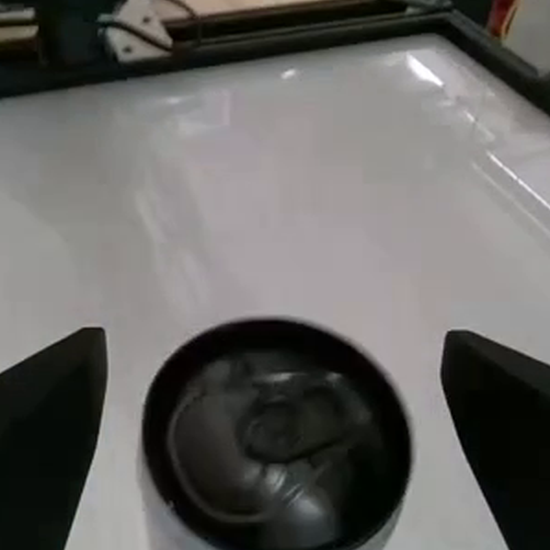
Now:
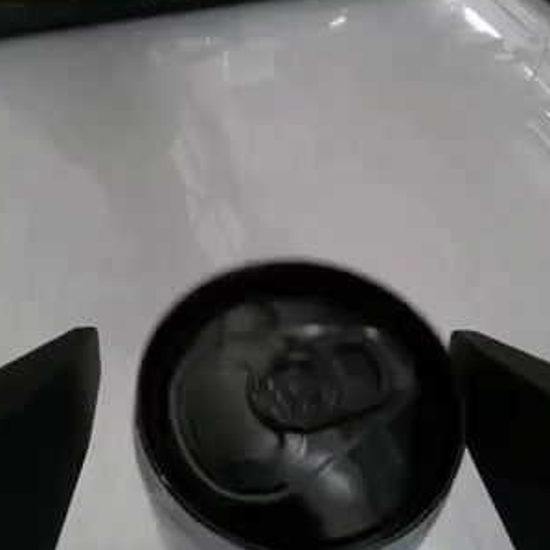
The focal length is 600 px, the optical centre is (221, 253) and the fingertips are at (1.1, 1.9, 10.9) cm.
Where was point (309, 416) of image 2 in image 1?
[285, 449]
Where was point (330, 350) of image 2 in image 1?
[299, 393]
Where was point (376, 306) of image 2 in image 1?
[336, 354]
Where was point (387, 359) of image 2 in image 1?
[347, 399]
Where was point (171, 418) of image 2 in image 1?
[171, 454]
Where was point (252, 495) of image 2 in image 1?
[239, 516]
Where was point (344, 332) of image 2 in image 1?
[311, 377]
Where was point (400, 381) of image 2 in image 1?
[358, 417]
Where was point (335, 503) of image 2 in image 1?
[307, 521]
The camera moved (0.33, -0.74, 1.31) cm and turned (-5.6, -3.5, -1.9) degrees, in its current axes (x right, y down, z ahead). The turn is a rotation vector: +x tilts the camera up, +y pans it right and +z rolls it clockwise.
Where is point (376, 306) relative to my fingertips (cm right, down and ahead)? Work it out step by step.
In image 1: (336, 354)
Lens distortion: small
Without the rotation = (336, 354) rotated by (5.6, 3.5, 1.9) degrees = (370, 300)
Disparity in x = 370 − 376 = -6 px, too small to triangulate
Depth ≈ 10.7 cm
Right of the camera = (x − centre x) × depth ÷ focal length = (376 − 221) × 10.7 ÷ 600 = 2.8 cm
Down from the camera = (y − centre y) × depth ÷ focal length = (306 − 253) × 10.7 ÷ 600 = 0.9 cm
Offset = (right, down, depth) − fingertips = (2.8, 0.9, 10.7) − (1.1, 1.9, 10.9) = (1.7, -1.0, -0.2) cm
If I closed now, would that point be between the fingertips? yes
